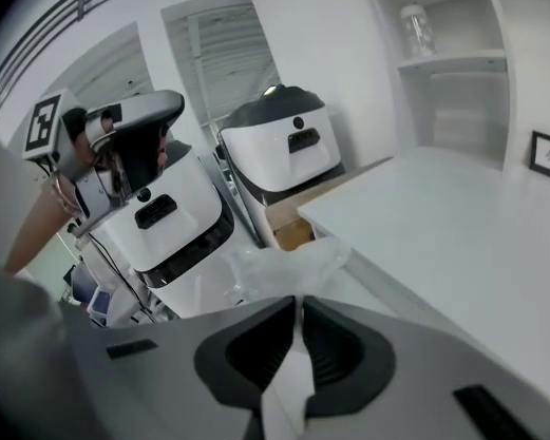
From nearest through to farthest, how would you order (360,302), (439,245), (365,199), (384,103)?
(439,245), (365,199), (360,302), (384,103)

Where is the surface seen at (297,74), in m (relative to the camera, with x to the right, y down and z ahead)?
(0.117, -1.039, 0.890)

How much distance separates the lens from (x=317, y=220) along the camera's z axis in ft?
0.893

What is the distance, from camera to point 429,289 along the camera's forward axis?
0.104 meters

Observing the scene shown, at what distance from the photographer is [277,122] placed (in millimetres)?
576

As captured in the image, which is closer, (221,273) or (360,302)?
(360,302)

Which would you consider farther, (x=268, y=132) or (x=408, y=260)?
(x=268, y=132)

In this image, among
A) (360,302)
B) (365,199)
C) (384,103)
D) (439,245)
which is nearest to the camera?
(439,245)

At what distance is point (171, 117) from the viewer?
0.488 feet

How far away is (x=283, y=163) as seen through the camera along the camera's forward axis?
645mm

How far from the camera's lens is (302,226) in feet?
1.506

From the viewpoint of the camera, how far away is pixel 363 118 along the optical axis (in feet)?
2.097

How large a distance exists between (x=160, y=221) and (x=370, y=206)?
0.703 metres

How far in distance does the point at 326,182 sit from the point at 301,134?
240 millimetres

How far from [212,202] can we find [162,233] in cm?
24.6

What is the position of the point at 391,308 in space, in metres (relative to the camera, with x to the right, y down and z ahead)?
(0.232, 0.187, 0.249)

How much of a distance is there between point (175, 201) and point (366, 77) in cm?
96.5

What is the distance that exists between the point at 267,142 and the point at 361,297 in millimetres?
614

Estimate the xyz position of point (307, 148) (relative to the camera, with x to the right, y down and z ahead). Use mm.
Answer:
(142, -329, 676)

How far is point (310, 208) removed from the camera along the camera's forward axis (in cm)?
30.9

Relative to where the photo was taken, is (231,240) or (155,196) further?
(231,240)

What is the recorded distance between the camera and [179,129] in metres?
1.056

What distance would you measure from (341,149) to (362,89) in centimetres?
41.1
